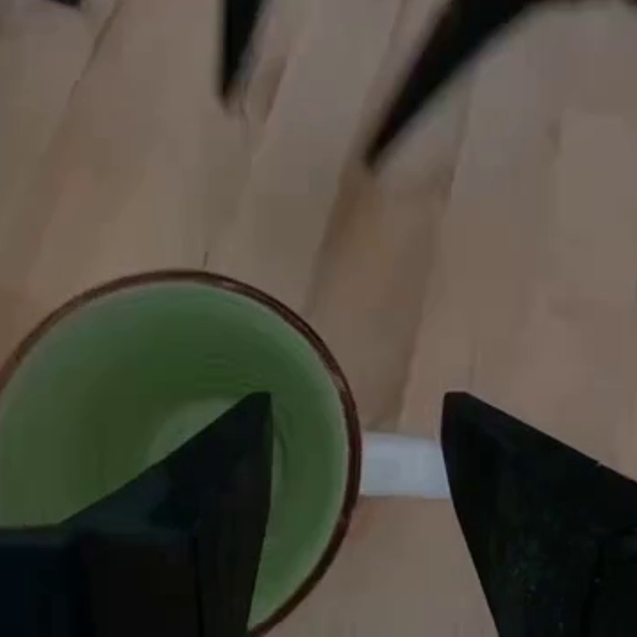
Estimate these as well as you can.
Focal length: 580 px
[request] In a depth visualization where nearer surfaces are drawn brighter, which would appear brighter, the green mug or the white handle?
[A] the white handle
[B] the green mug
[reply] B
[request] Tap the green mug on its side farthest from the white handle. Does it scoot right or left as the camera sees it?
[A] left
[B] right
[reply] B
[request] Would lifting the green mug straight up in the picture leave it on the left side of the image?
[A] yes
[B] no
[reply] A
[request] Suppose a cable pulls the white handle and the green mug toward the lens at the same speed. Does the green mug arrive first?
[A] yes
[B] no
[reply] A
